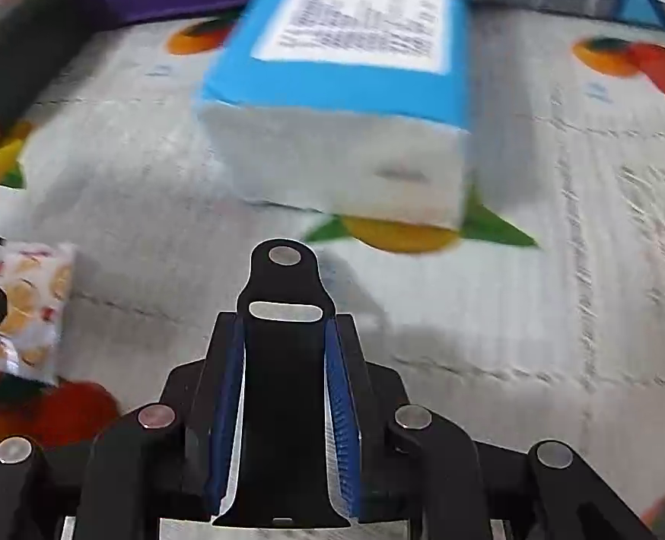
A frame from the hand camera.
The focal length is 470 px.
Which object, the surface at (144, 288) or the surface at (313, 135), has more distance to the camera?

The surface at (144, 288)

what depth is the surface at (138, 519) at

Around 5.6 centimeters

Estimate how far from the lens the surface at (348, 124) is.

Around 13.5 centimeters

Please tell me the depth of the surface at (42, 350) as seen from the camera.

Around 16.1 centimeters

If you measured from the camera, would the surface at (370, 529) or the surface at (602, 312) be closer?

The surface at (370, 529)

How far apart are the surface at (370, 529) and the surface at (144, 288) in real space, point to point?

Around 12.0 centimeters

